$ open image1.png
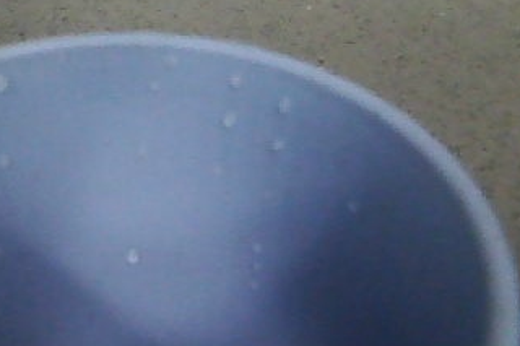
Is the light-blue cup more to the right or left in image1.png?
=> left
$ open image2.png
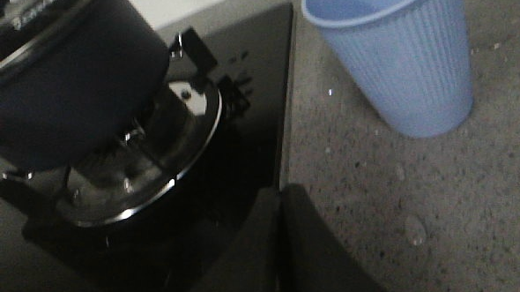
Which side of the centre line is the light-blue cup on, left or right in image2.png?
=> right
